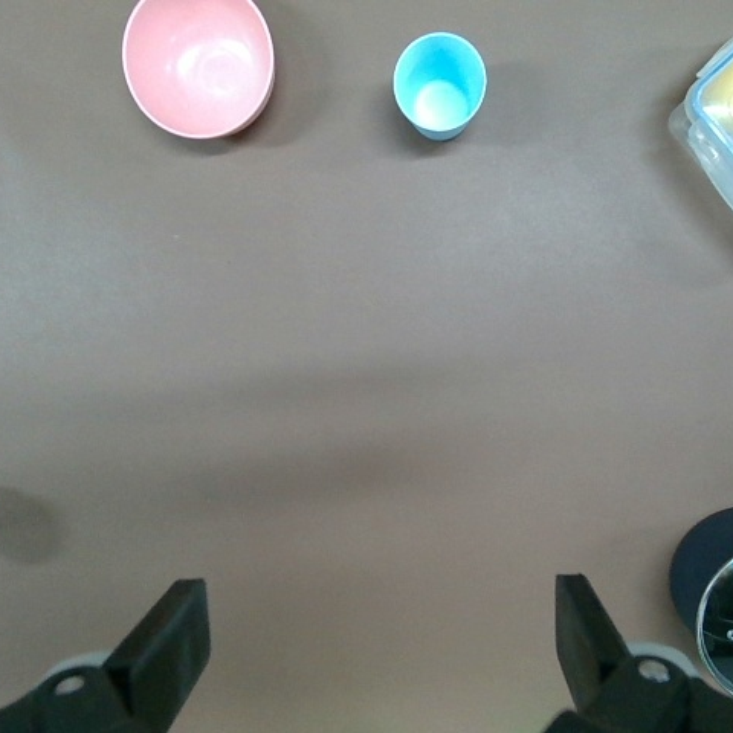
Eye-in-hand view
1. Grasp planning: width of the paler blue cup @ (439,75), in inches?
3.3in
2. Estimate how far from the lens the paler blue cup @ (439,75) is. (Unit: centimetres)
About 54.3cm from the camera.
